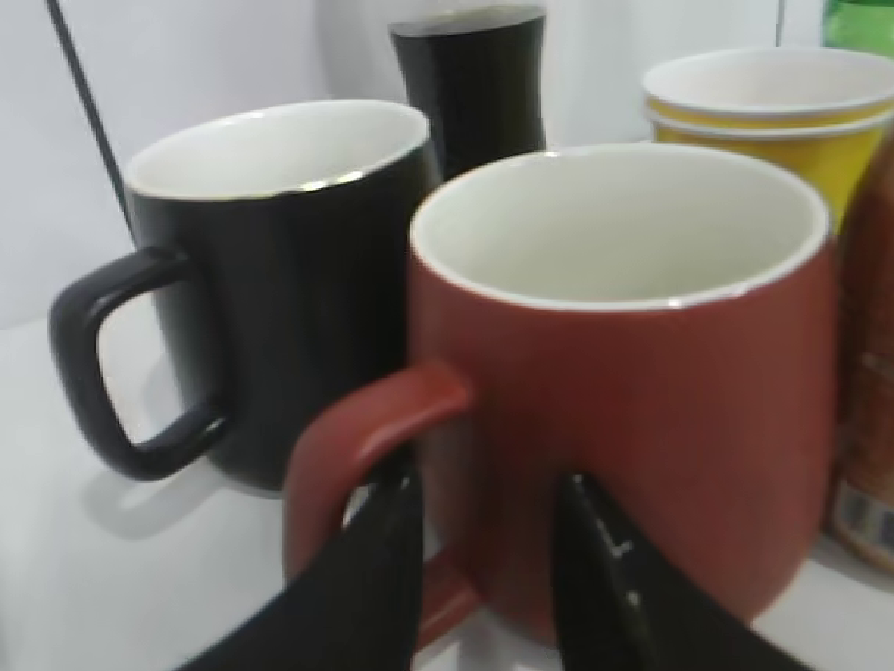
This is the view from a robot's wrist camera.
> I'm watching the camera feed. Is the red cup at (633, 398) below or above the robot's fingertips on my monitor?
In the shot, the red cup at (633, 398) is above the robot's fingertips.
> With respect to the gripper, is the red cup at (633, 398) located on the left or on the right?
It's right for the red cup at (633, 398).
